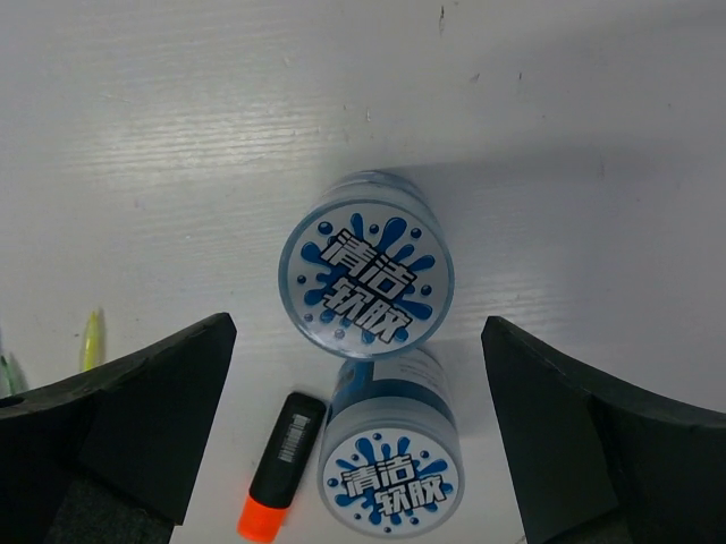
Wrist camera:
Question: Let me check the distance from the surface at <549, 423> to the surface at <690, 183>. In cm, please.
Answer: I'd say 18.0 cm.

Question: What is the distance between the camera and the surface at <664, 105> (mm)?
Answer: Depth: 200 mm.

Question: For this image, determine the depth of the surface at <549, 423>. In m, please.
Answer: The depth is 0.092 m.

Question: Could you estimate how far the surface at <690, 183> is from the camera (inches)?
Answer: Looks like 8.3 in.

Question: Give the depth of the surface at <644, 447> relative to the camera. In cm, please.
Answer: It's about 5.9 cm away.

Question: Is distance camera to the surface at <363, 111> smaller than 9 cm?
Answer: No.

